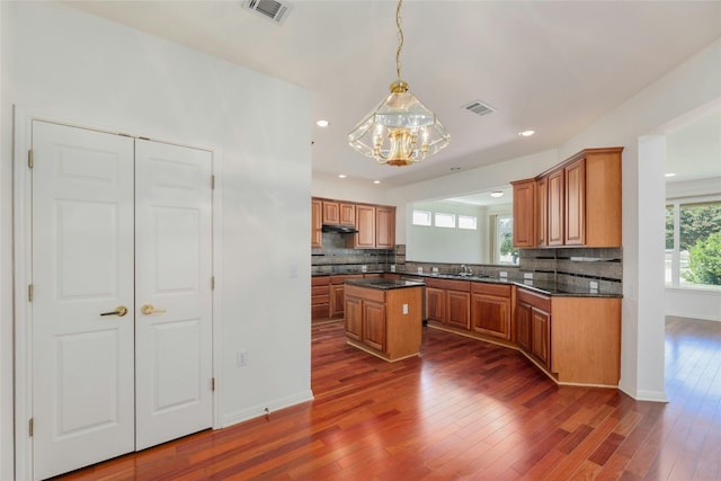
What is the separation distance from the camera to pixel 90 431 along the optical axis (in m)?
1.95

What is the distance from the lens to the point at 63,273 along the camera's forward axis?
6.13 ft

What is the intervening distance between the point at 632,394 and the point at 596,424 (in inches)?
31.7

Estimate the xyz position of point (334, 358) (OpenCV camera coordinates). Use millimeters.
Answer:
(-331, 1477, 3895)

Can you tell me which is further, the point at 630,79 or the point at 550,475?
the point at 630,79

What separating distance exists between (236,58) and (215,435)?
283 centimetres

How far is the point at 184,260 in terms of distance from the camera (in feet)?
7.41

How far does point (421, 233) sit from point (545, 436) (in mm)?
5887

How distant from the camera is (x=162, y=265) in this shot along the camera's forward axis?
2180mm

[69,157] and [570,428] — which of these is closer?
[69,157]

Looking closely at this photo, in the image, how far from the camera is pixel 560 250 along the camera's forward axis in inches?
169

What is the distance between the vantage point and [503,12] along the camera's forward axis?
189cm

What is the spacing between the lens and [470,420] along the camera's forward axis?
2.48m

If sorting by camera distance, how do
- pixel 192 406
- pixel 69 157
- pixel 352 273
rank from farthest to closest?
pixel 352 273, pixel 192 406, pixel 69 157

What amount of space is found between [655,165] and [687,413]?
2.14 m

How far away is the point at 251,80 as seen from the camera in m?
2.56

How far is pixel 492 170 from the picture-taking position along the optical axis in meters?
5.21

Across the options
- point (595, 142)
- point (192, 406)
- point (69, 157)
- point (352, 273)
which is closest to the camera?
point (69, 157)

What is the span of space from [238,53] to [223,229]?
1323 millimetres

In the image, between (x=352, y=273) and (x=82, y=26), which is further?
(x=352, y=273)

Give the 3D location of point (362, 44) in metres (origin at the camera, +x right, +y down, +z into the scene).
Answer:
(0.01, -1.38, 2.20)

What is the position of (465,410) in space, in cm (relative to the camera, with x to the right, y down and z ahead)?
(89, 144, 263)

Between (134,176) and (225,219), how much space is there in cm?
63
